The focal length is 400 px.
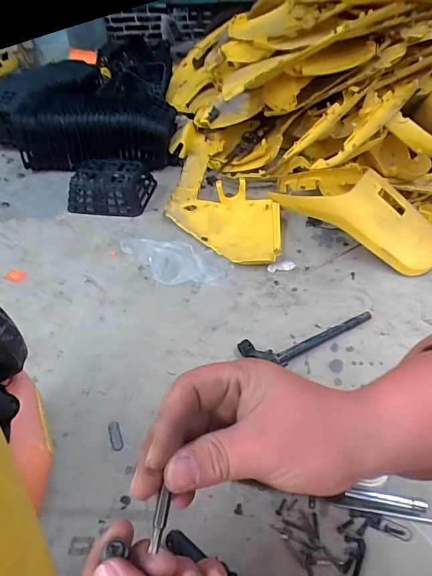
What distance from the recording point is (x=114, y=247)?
1381 mm

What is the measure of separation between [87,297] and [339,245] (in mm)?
834

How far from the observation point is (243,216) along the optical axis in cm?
145.0

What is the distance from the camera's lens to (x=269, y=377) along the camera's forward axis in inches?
9.27

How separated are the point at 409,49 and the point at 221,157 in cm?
89.7

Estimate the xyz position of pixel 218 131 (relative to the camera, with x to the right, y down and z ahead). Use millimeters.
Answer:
(11, -727, 1862)

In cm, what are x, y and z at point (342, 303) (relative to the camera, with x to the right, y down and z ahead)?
(35.8, 4.3, 113.6)

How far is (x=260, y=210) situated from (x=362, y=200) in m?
0.37

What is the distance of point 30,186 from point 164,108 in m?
0.68

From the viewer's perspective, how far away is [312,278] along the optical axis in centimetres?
122.5

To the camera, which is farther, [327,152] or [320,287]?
[327,152]

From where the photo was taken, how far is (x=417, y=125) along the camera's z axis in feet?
5.06

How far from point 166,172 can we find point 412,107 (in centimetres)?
103.0

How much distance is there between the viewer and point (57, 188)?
1715mm

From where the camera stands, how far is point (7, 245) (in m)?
1.43

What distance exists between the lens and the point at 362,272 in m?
1.22

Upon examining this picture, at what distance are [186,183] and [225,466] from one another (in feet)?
4.99

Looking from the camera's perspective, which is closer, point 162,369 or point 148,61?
point 162,369

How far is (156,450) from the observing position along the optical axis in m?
0.20

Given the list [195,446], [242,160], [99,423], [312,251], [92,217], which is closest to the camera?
[195,446]

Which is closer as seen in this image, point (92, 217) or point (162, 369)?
point (162, 369)

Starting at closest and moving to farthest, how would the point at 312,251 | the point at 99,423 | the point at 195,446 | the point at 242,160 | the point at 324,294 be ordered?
1. the point at 195,446
2. the point at 99,423
3. the point at 324,294
4. the point at 312,251
5. the point at 242,160

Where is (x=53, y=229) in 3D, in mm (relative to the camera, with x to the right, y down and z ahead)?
(-608, -220, 1501)
